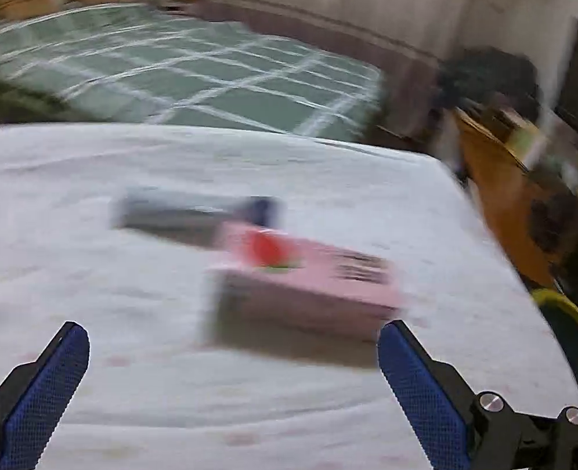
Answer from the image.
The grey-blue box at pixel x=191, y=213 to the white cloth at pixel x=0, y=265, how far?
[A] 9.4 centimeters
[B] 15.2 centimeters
[B] 15.2 centimeters
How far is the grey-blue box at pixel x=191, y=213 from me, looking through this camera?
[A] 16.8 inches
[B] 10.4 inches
[B] 10.4 inches
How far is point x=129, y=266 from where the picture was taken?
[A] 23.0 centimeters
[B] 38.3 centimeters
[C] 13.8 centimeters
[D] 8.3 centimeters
[A] 23.0 centimeters
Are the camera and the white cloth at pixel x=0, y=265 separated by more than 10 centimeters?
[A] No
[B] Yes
[B] Yes
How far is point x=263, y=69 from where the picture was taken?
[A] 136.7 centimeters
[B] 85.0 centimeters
[A] 136.7 centimeters
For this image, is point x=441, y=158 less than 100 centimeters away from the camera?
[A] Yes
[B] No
[B] No
